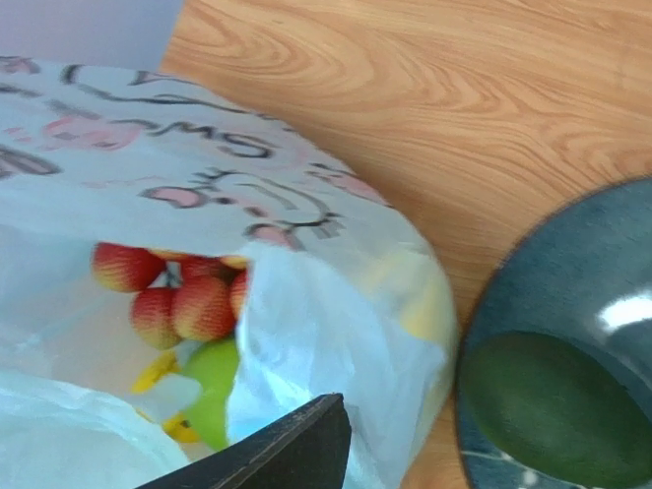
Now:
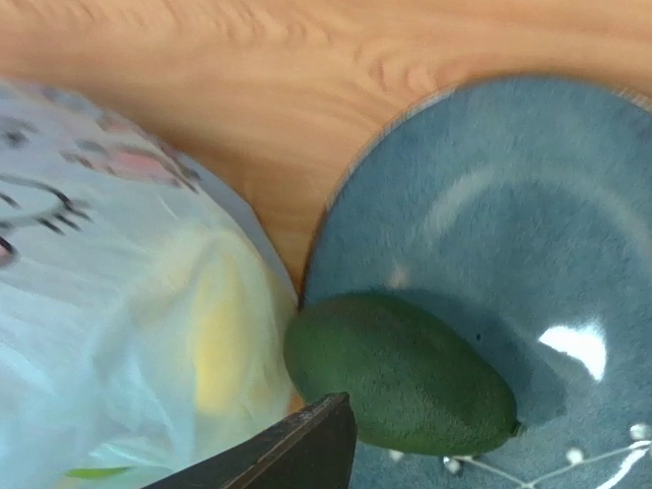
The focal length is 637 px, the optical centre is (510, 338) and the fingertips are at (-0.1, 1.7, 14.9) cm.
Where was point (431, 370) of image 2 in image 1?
[601, 409]
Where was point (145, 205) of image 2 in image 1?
[375, 223]
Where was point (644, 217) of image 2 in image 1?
out of view
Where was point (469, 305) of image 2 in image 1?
[626, 358]
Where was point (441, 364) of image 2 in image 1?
[609, 405]
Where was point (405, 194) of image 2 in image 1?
[579, 254]
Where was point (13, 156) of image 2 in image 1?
[268, 167]
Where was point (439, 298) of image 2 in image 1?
[597, 348]
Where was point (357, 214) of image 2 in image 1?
[532, 265]
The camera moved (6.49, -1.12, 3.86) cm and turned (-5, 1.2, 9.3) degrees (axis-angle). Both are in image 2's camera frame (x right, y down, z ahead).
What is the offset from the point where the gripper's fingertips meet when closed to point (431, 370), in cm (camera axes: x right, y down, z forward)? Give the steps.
In image 1: (601, 409)
Lens distortion: small
Corrected for the turn = (601, 409) rotated by (5, -1.2, -9.3) degrees = (593, 339)
Parallax in x = 593 - 431 = 162 px
Pixels from centre = 593 - 510 = 83 px
Depth = (focal length * move right - pixels from centre * move ahead) / parallax = (637 * 6.49 - 83 * 3.86) / 162 = (4134.13 - 320.38) / 162 = 3813.75 / 162 = 23.5 cm
Right of the camera = (x - centre x) * depth / focal length = (431 - 510) * 23.5 / 637 = -2.9 cm
Down from the camera = (y - centre y) * depth / focal length = (370 - 338) * 23.5 / 637 = 1.2 cm
Offset = (right, down, depth) - fingertips = (-2.9, 1.2, 23.5) - (-0.1, 1.7, 14.9) = (-2.8, -0.5, 8.6) cm
If I closed now, would that point be between the fingertips? no
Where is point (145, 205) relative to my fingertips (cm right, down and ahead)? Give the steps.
In image 1: (375, 223)
Lens distortion: small
Corrected for the turn = (375, 223) rotated by (5, -1.2, -9.3) degrees = (337, 189)
Parallax in x = 337 - 145 = 192 px
Pixels from centre = 337 - 510 = -173 px
Depth = (focal length * move right - pixels from centre * move ahead) / parallax = (637 * 6.49 - (-173) * 3.86) / 192 = (4134.13 - (-667.78)) / 192 = 4801.91 / 192 = 25.0 cm
Right of the camera ~ -14.5 cm
Down from the camera ~ -5.3 cm
Offset = (right, down, depth) - fingertips = (-14.5, -5.3, 25.0) - (-0.1, 1.7, 14.9) = (-14.4, -7.0, 10.1) cm
If I closed now, would that point be between the fingertips? no
